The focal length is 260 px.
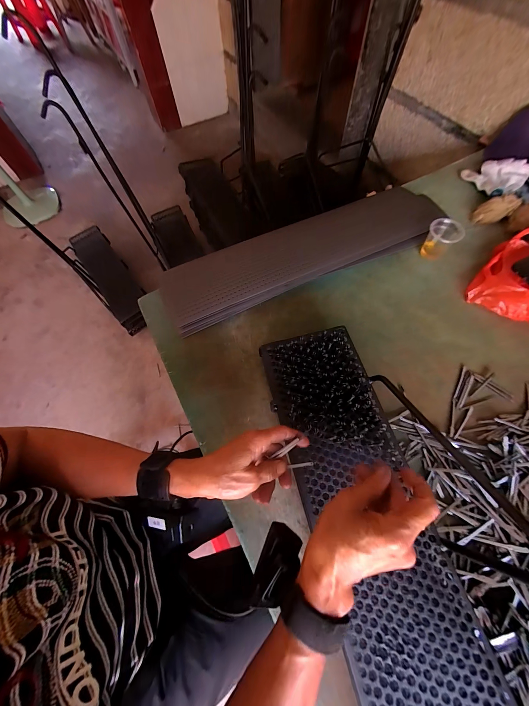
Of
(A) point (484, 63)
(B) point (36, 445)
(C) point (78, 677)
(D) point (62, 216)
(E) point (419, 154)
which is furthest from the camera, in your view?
(D) point (62, 216)

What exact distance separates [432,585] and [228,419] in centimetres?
32.2

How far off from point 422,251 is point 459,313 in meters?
0.17

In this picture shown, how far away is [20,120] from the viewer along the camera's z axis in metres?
1.71

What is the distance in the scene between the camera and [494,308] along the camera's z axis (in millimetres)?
487

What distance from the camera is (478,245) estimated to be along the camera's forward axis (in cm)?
58.5

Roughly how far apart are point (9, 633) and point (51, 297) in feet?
4.61

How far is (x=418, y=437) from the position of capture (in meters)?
0.41

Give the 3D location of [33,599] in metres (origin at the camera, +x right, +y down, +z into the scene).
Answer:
(-0.170, 0.181, 0.189)

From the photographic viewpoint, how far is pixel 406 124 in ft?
3.19

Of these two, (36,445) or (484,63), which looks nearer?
(36,445)

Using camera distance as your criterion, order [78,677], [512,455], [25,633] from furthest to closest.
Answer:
1. [512,455]
2. [78,677]
3. [25,633]

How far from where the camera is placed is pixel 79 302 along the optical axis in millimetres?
1167

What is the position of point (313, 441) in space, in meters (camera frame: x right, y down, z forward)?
(0.066, 0.120, 0.347)

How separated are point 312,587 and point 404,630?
0.491ft

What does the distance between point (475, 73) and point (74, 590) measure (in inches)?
54.64

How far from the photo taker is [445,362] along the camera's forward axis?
1.522 feet

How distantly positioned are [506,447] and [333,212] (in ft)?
1.78

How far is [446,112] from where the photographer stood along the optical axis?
0.84 m

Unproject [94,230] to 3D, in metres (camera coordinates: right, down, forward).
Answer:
(-0.781, -0.564, 1.186)

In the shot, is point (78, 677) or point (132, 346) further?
point (132, 346)

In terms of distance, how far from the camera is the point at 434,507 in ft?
0.68
